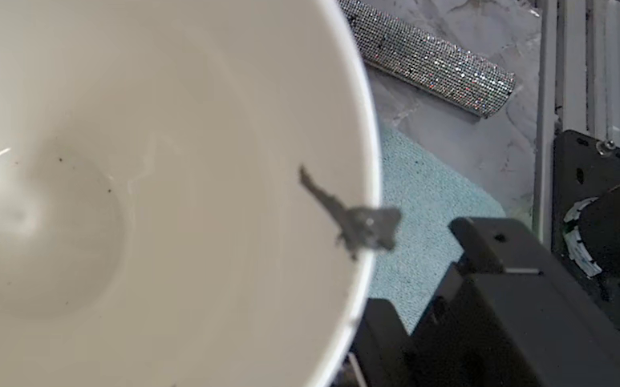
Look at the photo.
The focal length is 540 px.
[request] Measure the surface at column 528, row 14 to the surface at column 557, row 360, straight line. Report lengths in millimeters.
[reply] Approximately 597 millimeters
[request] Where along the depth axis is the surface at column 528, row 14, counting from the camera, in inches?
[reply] Approximately 25.4 inches
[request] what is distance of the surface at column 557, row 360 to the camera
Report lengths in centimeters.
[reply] Approximately 10.2 centimeters
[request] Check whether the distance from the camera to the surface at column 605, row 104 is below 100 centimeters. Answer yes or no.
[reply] Yes
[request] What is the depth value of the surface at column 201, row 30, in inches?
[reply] Approximately 3.6 inches
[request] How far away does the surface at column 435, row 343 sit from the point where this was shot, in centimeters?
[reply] Approximately 12.1 centimeters
